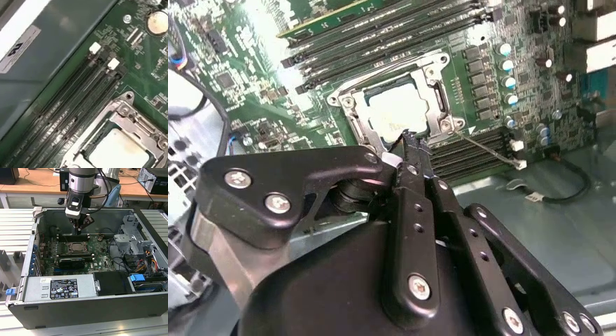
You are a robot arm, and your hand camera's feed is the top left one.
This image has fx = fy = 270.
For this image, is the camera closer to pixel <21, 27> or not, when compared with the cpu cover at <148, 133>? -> Yes.
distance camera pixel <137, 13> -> Approximately 0.240 m.
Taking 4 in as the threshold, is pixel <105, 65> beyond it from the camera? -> Yes.
